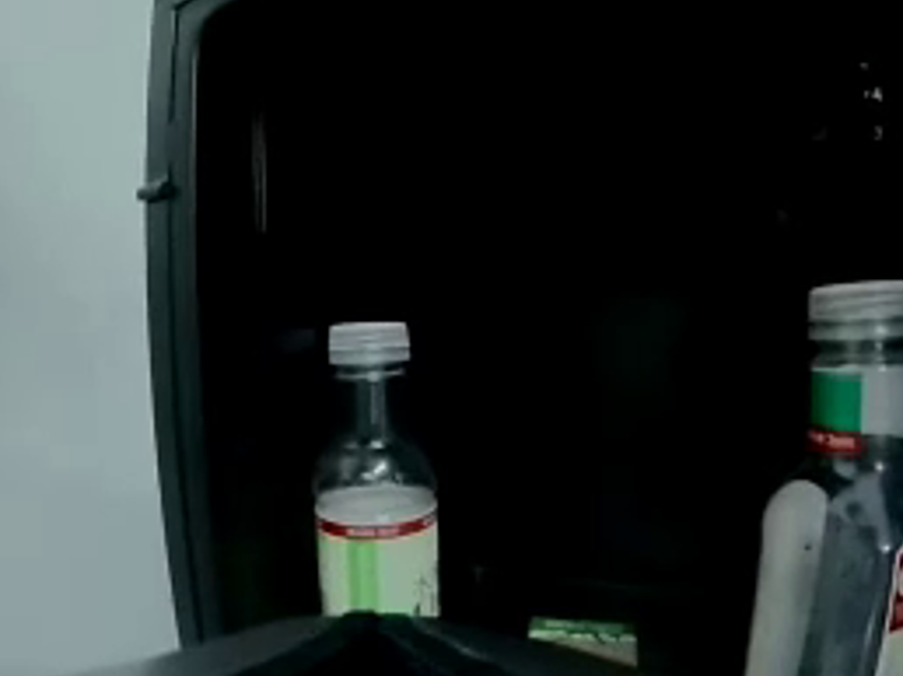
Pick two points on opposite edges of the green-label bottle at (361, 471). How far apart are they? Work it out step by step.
Physical size ≈ 5.4 cm
Edges: (316, 471), (428, 471)
Apparent size = 428 - 316 = 112 px
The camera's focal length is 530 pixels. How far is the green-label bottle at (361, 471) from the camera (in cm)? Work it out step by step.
Distance = focal length * physical size / apparent size = 530 * 5.4 / 112 = 25.6 cm
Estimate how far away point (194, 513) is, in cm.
22.3
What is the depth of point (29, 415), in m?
0.481
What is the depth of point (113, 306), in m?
0.568
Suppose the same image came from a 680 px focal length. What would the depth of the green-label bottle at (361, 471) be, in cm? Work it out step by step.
Distance = focal length * physical size / apparent size = 680 * 5.4 / 112 = 32.8 cm
